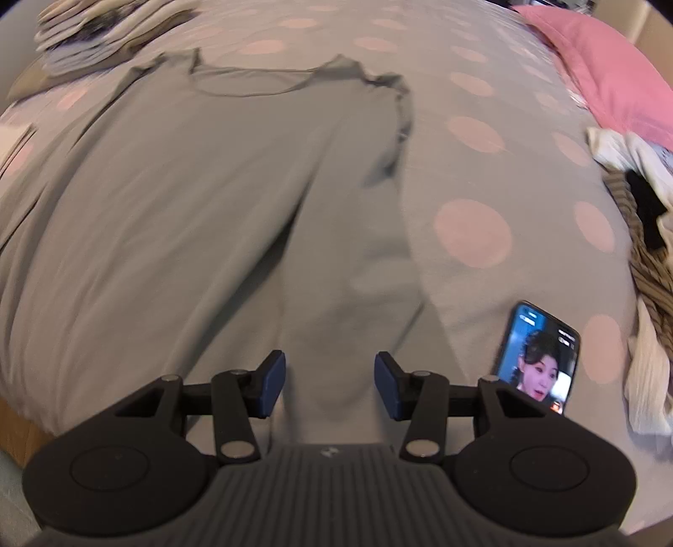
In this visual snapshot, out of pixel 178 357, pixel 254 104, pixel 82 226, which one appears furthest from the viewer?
pixel 254 104

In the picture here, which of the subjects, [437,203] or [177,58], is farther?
[177,58]

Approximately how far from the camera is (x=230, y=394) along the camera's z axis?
0.264 feet

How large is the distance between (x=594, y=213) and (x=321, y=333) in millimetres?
350

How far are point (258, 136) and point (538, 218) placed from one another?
28.4 centimetres

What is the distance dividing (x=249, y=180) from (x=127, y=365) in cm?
17.6

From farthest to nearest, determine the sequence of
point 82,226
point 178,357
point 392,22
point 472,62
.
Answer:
point 392,22
point 472,62
point 82,226
point 178,357

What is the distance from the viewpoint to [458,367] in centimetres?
19.6

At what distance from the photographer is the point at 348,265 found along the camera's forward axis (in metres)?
0.21

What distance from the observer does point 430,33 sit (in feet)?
1.52

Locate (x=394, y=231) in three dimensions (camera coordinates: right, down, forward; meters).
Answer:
(0.046, -0.040, 0.234)

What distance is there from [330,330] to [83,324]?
0.20 m

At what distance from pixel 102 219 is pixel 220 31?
46.3 cm

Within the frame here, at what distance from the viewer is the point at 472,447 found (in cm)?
5.4

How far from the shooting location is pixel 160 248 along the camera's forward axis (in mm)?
221

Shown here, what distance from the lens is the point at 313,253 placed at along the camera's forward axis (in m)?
0.22

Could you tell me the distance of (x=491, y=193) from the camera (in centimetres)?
26.3

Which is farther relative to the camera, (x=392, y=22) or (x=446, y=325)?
(x=392, y=22)

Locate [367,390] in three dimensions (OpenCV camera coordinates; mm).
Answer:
(21, 64, 184)

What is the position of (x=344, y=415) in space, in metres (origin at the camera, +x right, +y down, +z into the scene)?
(0.007, 0.078, 0.178)

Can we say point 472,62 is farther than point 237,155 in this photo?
Yes

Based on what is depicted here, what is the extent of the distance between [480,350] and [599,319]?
147 millimetres

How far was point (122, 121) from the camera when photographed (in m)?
0.29
